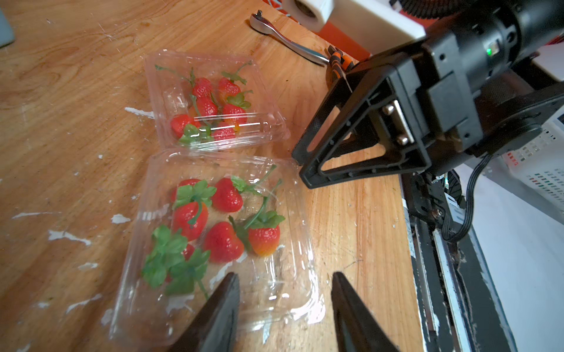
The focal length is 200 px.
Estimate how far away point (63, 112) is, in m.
0.15
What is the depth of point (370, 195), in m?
0.23
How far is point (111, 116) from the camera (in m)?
0.16
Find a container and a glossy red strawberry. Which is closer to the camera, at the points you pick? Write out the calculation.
Container: at (247, 122), depth ≈ 19.2 cm
Glossy red strawberry: at (222, 242), depth ≈ 13.7 cm
Comparison: 13.7 < 19.2
Answer: glossy red strawberry
